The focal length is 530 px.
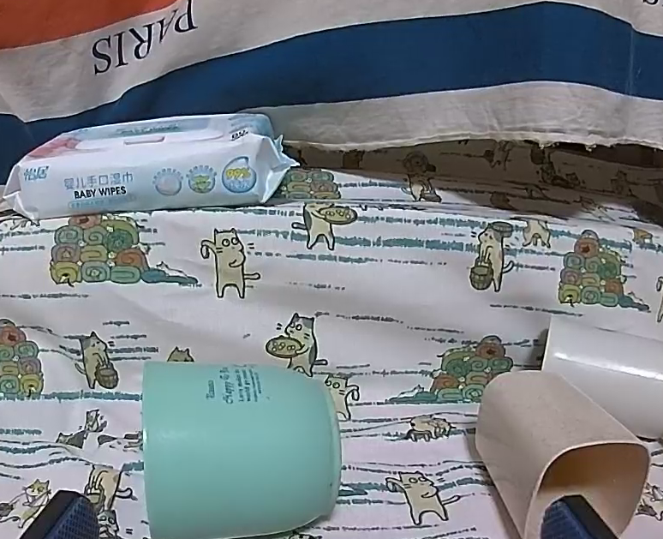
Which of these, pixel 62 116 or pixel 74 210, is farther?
pixel 62 116

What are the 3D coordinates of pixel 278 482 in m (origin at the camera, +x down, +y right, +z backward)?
(0.093, -0.023, -0.216)

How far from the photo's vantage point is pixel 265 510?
21.7 centimetres

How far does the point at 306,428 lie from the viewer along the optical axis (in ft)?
0.740

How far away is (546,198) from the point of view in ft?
1.622

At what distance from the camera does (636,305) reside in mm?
422

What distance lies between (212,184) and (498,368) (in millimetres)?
273

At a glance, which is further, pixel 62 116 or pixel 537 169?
pixel 537 169

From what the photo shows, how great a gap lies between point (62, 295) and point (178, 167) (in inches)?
5.05

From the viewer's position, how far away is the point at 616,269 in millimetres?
414

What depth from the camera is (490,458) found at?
0.944ft

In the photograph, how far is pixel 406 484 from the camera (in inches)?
11.69

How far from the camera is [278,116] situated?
448mm

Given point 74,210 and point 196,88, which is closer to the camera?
point 74,210

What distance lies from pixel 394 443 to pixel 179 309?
0.595 feet

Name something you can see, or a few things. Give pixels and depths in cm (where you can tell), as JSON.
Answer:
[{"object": "beige square cup", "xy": [559, 457]}, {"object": "mint green cup", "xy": [239, 452], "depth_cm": 21.0}, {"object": "white cup", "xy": [611, 382], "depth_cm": 33.8}]

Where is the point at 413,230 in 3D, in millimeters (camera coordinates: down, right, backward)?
(-29, 60, -388)

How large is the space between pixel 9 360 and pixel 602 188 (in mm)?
632
